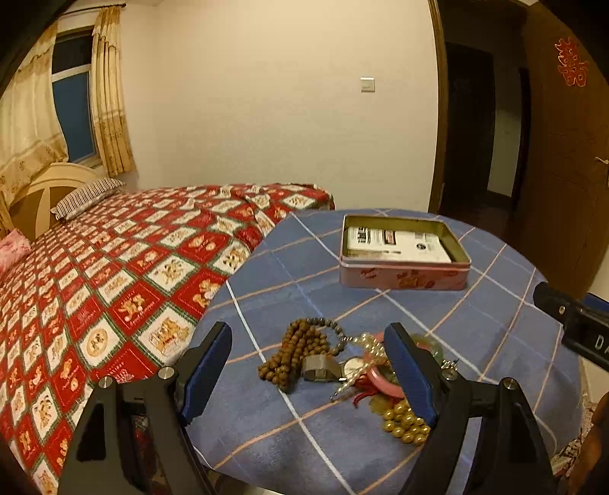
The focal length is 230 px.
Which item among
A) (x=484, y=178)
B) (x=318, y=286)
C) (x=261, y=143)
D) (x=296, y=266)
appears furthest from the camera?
(x=484, y=178)

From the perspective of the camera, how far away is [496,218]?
6.456 feet

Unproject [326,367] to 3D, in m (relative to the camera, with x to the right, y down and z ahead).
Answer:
(0.018, 0.096, 0.199)

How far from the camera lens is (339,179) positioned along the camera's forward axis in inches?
58.87

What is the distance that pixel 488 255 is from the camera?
0.353 meters

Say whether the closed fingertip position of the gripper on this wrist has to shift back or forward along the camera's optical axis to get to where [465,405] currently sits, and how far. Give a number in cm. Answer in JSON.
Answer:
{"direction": "back", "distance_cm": 7.8}

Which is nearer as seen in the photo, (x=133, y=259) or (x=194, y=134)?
(x=133, y=259)

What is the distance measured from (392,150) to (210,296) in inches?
54.04

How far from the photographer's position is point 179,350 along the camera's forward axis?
0.254 metres

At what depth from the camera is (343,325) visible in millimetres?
268

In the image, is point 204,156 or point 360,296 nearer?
point 360,296

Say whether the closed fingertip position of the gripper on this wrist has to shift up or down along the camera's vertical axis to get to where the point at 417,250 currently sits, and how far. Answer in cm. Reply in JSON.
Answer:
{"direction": "up", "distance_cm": 5.7}

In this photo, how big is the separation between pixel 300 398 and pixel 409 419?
0.329 feet

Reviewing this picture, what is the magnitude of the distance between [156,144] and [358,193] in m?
1.960

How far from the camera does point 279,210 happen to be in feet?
1.858

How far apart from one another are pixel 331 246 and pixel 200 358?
1.148ft

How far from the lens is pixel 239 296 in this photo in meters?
0.305

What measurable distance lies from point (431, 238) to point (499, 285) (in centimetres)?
16.5

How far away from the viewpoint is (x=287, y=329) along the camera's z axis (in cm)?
24.6

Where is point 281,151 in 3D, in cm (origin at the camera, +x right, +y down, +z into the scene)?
(-18.1, -77.7, 151.1)

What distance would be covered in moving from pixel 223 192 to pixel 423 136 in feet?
3.903

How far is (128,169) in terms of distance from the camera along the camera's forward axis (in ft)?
4.913

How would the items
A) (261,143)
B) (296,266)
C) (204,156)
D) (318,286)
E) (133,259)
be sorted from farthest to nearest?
1. (204,156)
2. (261,143)
3. (133,259)
4. (296,266)
5. (318,286)

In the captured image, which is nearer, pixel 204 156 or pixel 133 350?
pixel 133 350

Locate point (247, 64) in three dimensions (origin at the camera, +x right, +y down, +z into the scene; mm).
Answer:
(-418, -1402, 1178)

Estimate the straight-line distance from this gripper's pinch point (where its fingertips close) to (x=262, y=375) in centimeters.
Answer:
11.1

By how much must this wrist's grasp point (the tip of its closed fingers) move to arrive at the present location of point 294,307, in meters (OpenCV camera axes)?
(-0.016, 0.022, 0.163)
